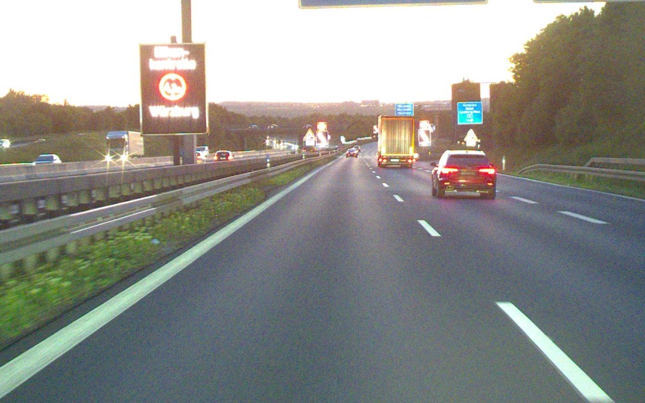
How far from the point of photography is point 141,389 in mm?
10169

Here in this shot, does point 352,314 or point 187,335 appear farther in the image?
point 352,314

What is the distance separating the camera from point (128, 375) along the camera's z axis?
35.6 ft

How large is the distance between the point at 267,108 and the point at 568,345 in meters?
30.7

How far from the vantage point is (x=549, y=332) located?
1336 centimetres

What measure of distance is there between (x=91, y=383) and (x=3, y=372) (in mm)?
821

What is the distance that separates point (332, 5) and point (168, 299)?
3099 cm

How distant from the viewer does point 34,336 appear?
13259mm

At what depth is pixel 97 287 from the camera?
58.6 feet

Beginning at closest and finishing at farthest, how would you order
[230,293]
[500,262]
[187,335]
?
[187,335] < [230,293] < [500,262]

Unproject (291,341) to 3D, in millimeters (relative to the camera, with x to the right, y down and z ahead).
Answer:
(-244, 1101, 12710)

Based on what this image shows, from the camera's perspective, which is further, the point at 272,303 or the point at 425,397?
the point at 272,303

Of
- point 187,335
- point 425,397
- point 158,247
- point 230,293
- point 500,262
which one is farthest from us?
point 158,247

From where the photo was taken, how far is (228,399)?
9796mm

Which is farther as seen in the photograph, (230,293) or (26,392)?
(230,293)

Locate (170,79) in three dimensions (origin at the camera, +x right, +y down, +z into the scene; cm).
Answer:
(-406, -324, 4290)

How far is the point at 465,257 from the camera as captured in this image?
73.8ft

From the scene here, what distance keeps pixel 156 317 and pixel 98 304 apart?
1508 millimetres

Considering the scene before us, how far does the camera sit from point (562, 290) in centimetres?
1729

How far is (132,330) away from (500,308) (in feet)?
12.4

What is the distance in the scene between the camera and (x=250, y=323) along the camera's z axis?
46.5 feet

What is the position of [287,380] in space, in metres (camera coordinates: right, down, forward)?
(-0.23, 1.17, 10.55)

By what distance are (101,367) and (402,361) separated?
2.11 m
